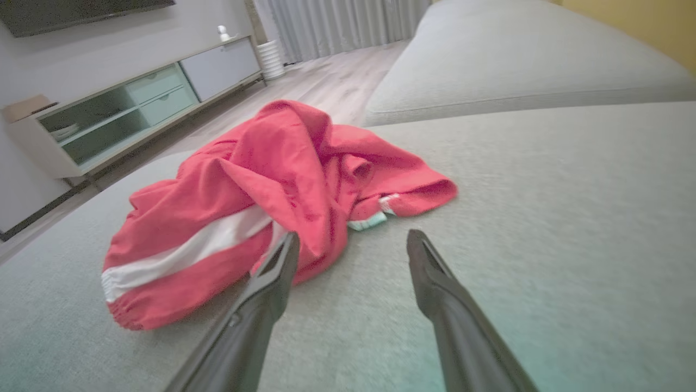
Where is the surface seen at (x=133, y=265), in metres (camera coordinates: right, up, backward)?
(-0.132, -0.029, -0.162)

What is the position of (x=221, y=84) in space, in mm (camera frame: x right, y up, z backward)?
(-1098, 1146, -2281)

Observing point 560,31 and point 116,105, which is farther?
point 116,105

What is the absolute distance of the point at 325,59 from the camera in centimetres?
325.7

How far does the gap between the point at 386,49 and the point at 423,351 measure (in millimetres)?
3288

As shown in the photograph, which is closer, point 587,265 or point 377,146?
point 587,265

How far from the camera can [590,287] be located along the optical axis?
128mm

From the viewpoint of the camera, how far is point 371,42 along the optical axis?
319.6cm

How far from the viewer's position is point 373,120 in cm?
53.5

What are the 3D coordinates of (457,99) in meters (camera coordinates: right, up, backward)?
(0.191, 0.208, -0.467)

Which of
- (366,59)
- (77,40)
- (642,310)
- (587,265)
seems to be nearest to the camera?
(642,310)

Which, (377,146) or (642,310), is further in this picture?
(377,146)

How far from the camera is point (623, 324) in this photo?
0.113 meters

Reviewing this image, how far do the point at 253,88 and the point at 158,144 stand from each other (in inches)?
49.28

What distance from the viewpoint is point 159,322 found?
15.8 cm

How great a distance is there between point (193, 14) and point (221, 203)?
10.305 ft

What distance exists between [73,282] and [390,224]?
316 mm

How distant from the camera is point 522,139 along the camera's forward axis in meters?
0.241

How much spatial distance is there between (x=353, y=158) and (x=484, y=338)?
0.165 meters

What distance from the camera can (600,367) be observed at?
10.5 centimetres

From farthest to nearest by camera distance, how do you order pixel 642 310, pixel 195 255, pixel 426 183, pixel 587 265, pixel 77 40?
pixel 77 40, pixel 426 183, pixel 195 255, pixel 587 265, pixel 642 310

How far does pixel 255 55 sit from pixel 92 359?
10.190 feet

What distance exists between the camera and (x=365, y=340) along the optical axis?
0.139 m
